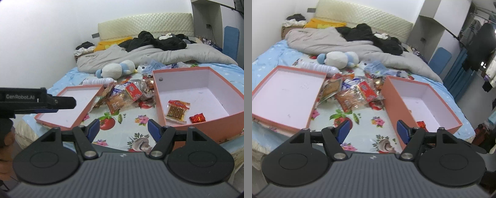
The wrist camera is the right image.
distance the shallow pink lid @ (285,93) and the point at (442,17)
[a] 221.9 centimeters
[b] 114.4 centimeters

a

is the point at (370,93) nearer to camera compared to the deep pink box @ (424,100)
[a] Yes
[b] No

a

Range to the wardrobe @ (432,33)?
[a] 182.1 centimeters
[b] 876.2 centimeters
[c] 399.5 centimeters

a

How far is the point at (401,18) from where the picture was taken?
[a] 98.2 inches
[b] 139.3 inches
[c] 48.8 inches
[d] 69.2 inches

d

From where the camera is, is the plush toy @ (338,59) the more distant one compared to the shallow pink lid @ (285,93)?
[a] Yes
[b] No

a

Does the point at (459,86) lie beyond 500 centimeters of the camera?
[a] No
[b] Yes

a

